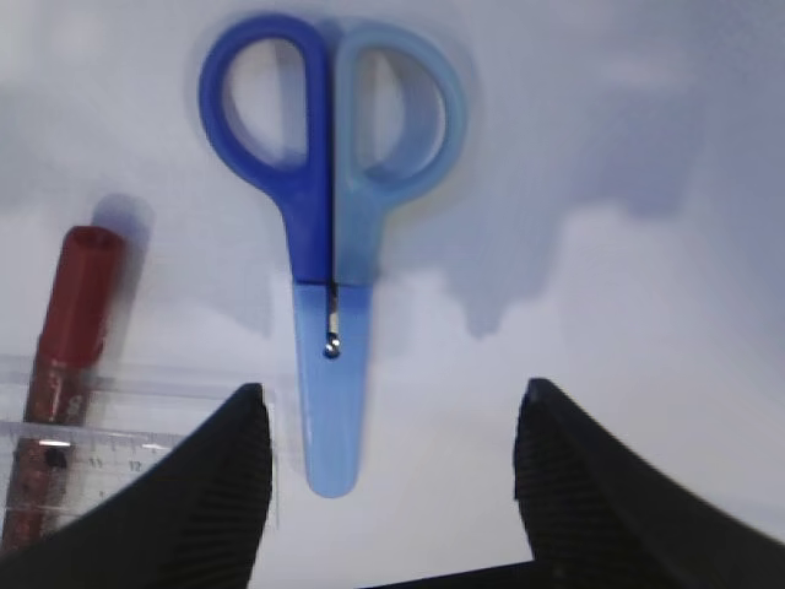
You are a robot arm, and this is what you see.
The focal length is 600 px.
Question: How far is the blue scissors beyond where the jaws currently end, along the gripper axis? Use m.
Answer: 0.025

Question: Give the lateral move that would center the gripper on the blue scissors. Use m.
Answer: left 0.011

